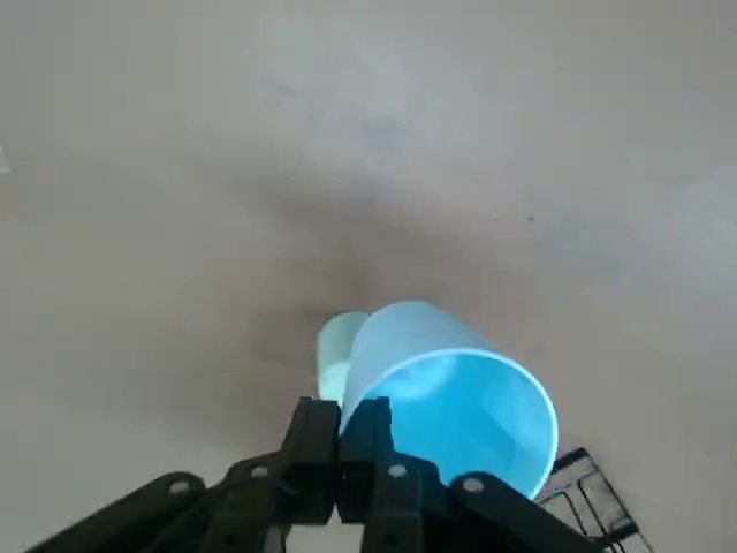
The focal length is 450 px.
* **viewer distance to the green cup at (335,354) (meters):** 0.38
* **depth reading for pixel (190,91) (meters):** 0.37
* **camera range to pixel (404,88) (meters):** 0.37
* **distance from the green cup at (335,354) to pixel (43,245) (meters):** 0.29
